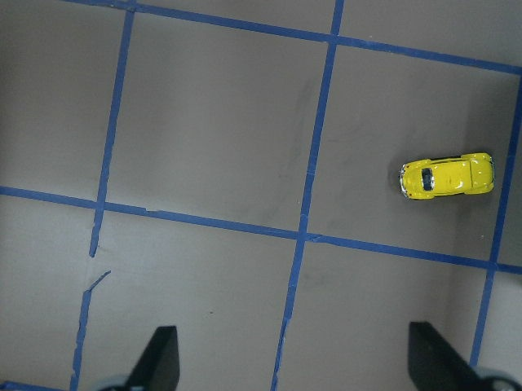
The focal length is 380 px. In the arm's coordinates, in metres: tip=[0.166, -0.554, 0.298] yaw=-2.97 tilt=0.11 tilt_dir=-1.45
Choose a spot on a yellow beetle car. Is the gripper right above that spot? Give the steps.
Yellow beetle car: at (468, 174)
Spot straight below the gripper: (272, 248)
Gap right in the image ≈ 0.223 m
Gap up in the image ≈ 0.084 m
Image right, in the arm's axes = (cos(yaw), sin(yaw)) = (cos(-2.97), sin(-2.97)) = (-0.985, -0.171)
Image up, in the arm's axes = (-sin(yaw), cos(yaw)) = (0.171, -0.985)
Move = gap right · image right + gap up · image up = 0.223 · (-0.985, -0.171) + 0.084 · (0.171, -0.985) = (-0.205, -0.121) m
Target = tip + move = (0.166, -0.554) + (-0.205, -0.121) = (-0.039, -0.675) m
Length of the move = √((-0.205)² + (-0.121)²) = 0.238 m
Lined up (within 0.02 m)? 0.238 ≥ 0.02, so no
